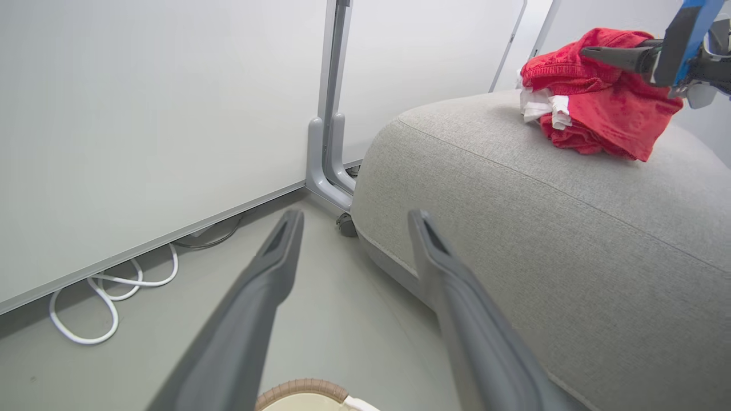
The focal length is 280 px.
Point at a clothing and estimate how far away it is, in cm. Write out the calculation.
Pixel: (594, 96)
Opposite edges: (578, 40), (631, 159)
Size in the image = sqrt((631 - 578)^2 + (159 - 40)^2) = 130 px
Actual size ≈ 16.9 cm
Distance = focal length * actual size / size in the image = 280 * 16.9 / 130 = 36.4 cm
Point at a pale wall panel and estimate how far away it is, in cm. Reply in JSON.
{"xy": [143, 113], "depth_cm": 38.4}
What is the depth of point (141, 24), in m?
0.335
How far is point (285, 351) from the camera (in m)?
0.446
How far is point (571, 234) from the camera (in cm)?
29.7
